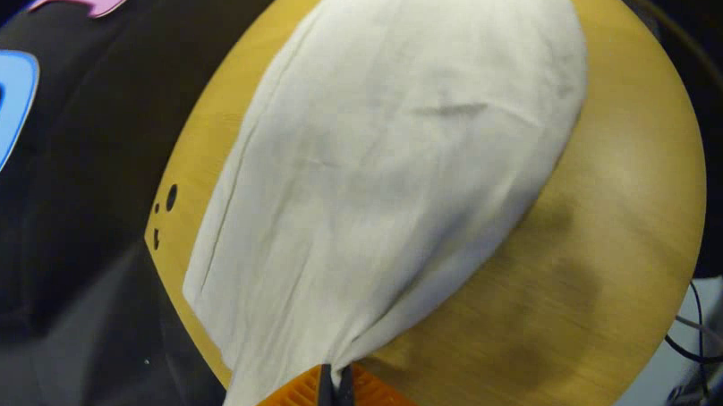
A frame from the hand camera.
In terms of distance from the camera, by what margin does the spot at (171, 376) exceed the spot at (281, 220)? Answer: About 186 mm.
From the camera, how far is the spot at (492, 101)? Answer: About 138 mm.
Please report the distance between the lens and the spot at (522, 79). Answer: About 132 mm.
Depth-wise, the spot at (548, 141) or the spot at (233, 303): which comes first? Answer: The spot at (548, 141).
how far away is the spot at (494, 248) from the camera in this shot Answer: About 129 mm.
